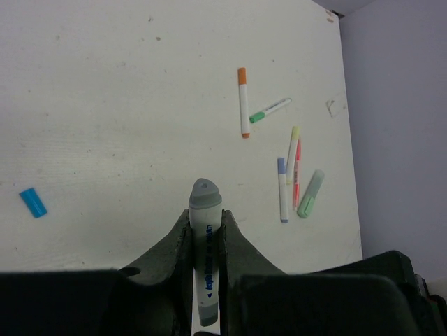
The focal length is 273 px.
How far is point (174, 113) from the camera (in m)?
0.392
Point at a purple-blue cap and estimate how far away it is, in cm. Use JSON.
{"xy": [281, 167], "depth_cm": 52.3}
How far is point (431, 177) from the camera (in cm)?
62.6
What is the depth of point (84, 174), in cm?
31.2
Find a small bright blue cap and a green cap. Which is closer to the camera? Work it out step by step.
Small bright blue cap: pixel (33, 202), depth ≈ 27.4 cm
Green cap: pixel (258, 117), depth ≈ 48.8 cm
Comparison: 27.4 < 48.8
Answer: small bright blue cap
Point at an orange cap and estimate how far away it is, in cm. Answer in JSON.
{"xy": [241, 73], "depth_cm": 47.5}
